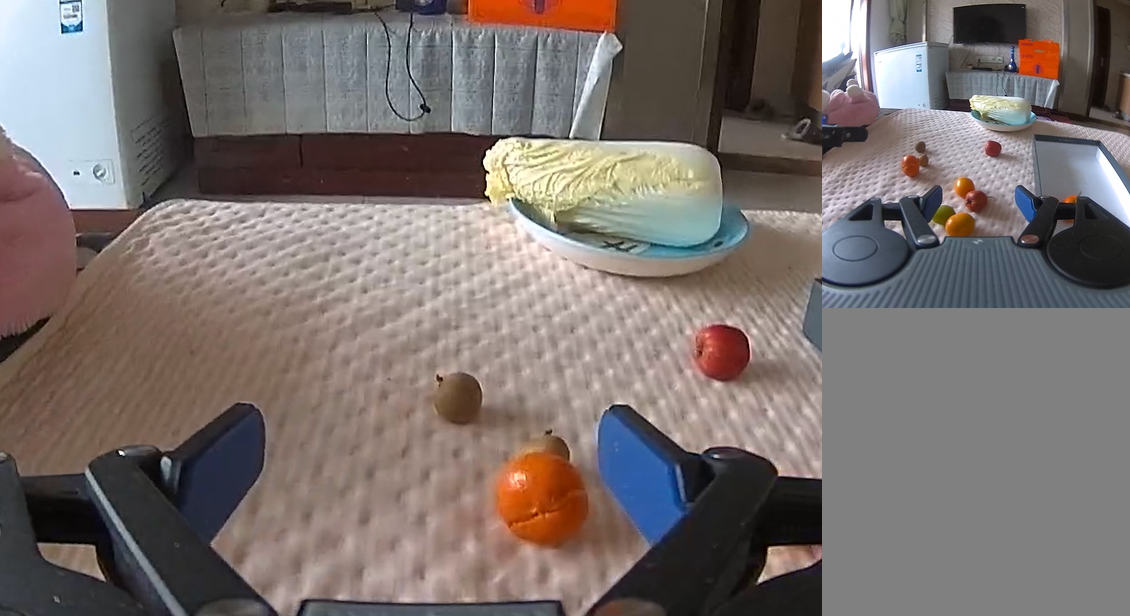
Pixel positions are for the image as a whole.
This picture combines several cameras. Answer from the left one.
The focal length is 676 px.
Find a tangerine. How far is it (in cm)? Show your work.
Location: (540, 499)
Opposite edges: (501, 520), (582, 476)
Size in pixels = √((582 - 501)² + (520 - 476)²) = 92 px
Real size ≈ 3.7 cm
Distance = focal length · real size / size in pixels = 676 · 3.7 / 92 = 27.2 cm
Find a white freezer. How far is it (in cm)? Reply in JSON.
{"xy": [29, 46], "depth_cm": 149.1}
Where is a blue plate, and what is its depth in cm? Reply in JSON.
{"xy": [633, 258], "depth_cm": 46.5}
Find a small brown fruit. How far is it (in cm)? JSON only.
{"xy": [457, 396], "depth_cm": 33.9}
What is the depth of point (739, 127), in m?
2.971
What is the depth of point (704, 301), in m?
0.466
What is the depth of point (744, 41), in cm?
324.3
